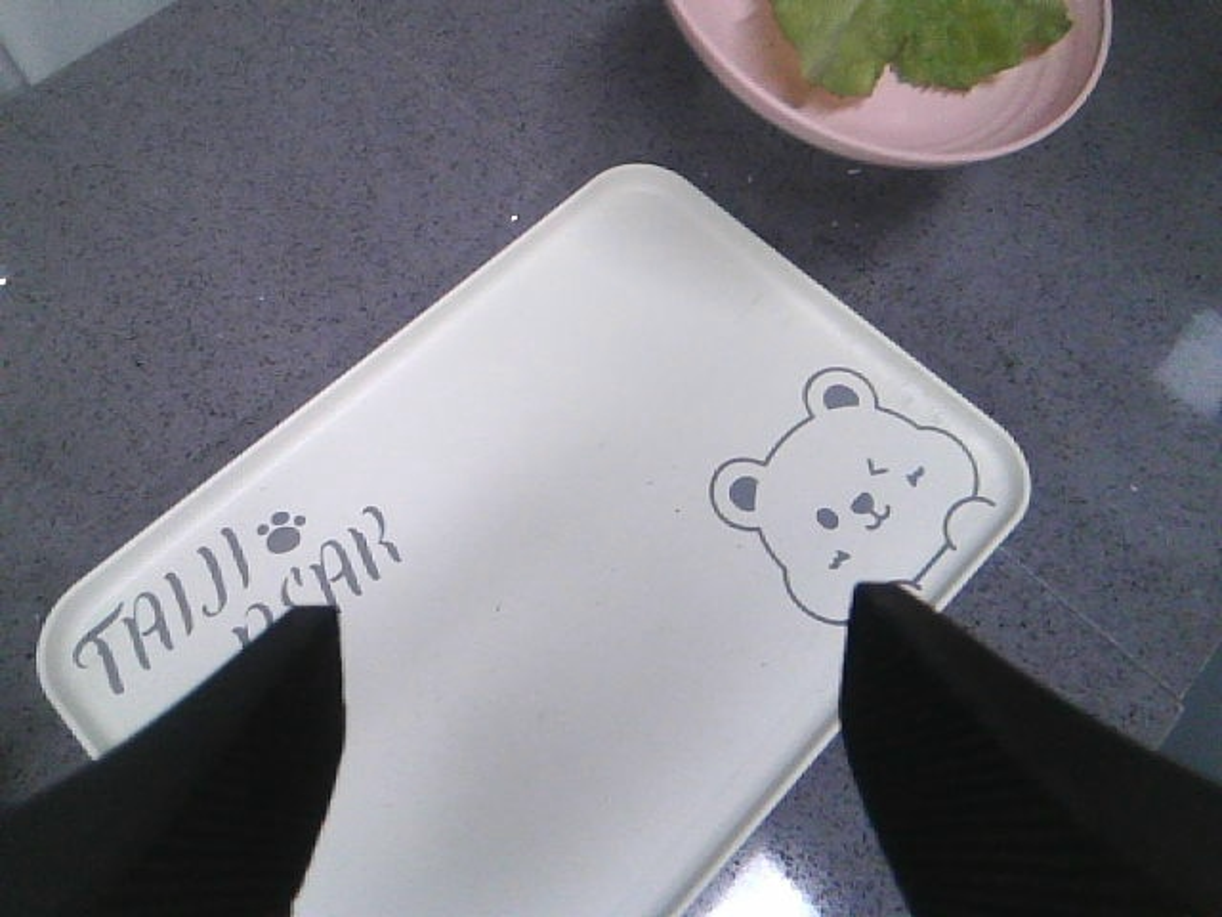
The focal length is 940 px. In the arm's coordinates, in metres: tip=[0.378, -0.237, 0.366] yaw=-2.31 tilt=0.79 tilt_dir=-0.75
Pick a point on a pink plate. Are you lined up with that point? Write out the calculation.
Pink plate: pixel (919, 128)
Going straight down, the gripper lands at: (560, 774)
Offset right in the picture ~ 0.174 m
Offset up in the picture ~ 0.301 m
Picture right, in the arm's axes = (cos(yaw), sin(yaw)) = (cos(-2.31), sin(-2.31)) = (-0.674, -0.739)
Picture up, in the arm's axes = (-sin(yaw), cos(yaw)) = (0.739, -0.674)
Move = offset right * picture right + offset up * picture up = 0.174 * (-0.674, -0.739) + 0.301 * (0.739, -0.674) = (0.105, -0.331) m
New position = tip + move = (0.378, -0.237) + (0.105, -0.331) = (0.483, -0.568) m
Length of the move = sqrt(0.105**2 + (-0.331)**2) = 0.347 m
Lined up (within 0.02 m)? 0.347 >= 0.02, so no
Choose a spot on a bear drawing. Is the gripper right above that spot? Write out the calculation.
Bear drawing: pixel (863, 495)
Going straight down, the gripper lands at: (560, 774)
Offset right in the picture ~ 0.139 m
Offset up in the picture ~ 0.121 m
Picture right, in the arm's axes = (cos(yaw), sin(yaw)) = (cos(-2.31), sin(-2.31)) = (-0.674, -0.739)
Picture up, in the arm's axes = (-sin(yaw), cos(yaw)) = (0.739, -0.674)
Move = offset right * picture right + offset up * picture up = 0.139 * (-0.674, -0.739) + 0.121 * (0.739, -0.674) = (-0.004, -0.184) m
New position = tip + move = (0.378, -0.237) + (-0.004, -0.184) = (0.374, -0.421) m
Length of the move = sqrt((-0.004)**2 + (-0.184)**2) = 0.184 m
Lined up (within 0.02 m)? 0.184 >= 0.02, so no
